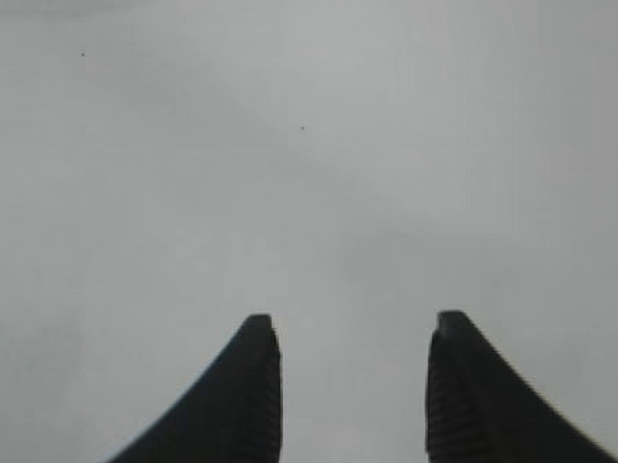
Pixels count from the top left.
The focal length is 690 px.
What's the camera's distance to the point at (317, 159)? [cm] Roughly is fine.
33 cm

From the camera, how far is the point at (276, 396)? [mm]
111 mm

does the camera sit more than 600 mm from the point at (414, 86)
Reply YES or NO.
NO

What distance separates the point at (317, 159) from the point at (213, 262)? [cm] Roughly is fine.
7 cm

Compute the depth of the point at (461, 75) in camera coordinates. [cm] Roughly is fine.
35 cm

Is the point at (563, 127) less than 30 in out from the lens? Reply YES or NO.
YES

